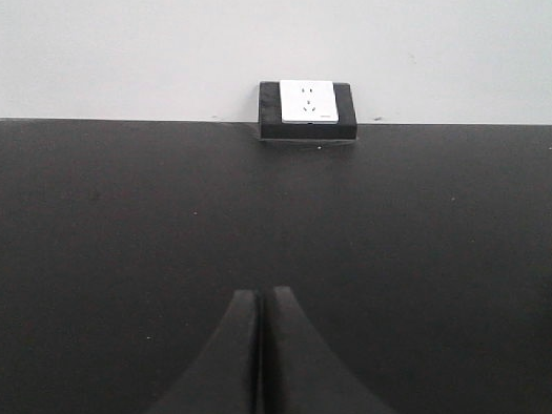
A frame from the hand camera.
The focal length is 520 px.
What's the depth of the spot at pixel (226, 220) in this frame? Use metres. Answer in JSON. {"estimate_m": 0.531}
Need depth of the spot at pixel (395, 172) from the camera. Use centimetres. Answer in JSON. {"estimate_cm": 67.4}
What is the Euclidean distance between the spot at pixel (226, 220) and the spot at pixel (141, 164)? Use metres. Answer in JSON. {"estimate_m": 0.189}
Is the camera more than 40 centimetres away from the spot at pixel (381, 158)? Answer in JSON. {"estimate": true}
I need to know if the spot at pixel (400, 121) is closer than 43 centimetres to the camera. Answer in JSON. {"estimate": false}
